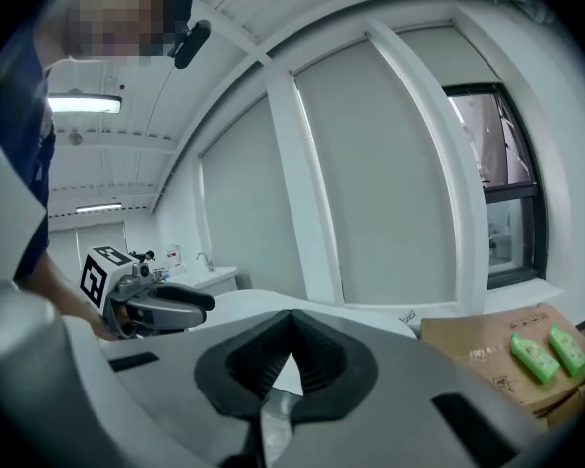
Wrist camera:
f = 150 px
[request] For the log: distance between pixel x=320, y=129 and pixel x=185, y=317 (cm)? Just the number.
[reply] 128.2
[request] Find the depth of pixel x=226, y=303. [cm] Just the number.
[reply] 107.1
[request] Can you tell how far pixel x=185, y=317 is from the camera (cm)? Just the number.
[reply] 14.3
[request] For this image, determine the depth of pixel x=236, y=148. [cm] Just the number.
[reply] 151.6
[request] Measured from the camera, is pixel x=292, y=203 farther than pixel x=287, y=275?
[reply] no
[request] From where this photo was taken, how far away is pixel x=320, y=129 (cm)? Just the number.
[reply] 99.6
